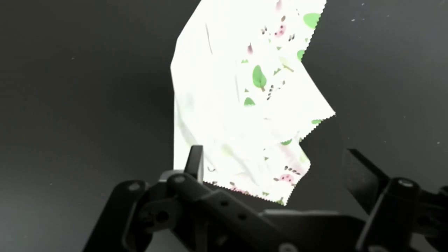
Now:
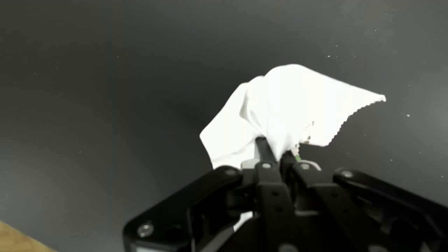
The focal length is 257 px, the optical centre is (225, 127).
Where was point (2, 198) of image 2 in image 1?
out of view
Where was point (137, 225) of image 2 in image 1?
on the gripper
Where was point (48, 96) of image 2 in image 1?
out of view
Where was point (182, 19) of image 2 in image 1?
out of view
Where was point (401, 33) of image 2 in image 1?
out of view
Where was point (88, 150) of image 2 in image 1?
[60, 180]
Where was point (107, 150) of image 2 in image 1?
[85, 177]
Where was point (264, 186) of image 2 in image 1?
on the gripper
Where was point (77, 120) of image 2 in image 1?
[39, 147]
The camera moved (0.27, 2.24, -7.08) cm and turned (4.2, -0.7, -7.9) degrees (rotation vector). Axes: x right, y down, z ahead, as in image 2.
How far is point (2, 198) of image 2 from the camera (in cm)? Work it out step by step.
In image 1: out of view, so can't triangulate
Depth by eye ≈ 39.2 cm
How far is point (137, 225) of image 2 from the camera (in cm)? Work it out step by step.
In image 1: it moves with the camera, so can't triangulate
Depth by eye ≈ 8.6 cm
